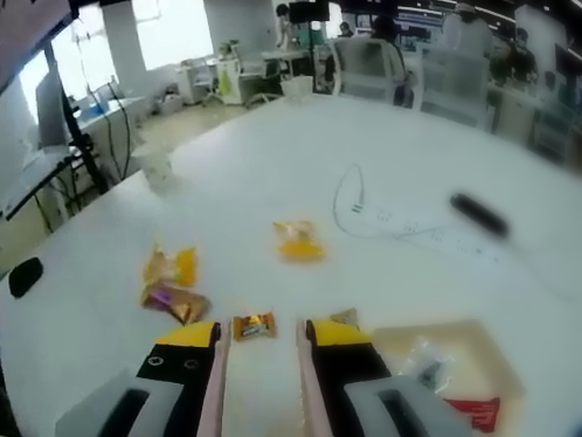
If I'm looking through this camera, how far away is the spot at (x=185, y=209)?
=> I'd say 39.0 centimeters.
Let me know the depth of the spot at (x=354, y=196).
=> Approximately 38.6 centimeters.
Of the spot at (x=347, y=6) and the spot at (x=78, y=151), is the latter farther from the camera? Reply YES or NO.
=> NO
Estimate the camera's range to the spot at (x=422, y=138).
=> Roughly 54.3 centimeters from the viewpoint.
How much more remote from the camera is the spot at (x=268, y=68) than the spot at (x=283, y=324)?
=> It's 279.7 centimeters farther away.
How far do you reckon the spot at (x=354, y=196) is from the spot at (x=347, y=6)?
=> My estimate is 253.0 centimeters.
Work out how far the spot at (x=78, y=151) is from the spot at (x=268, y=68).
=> ~325.3 centimeters
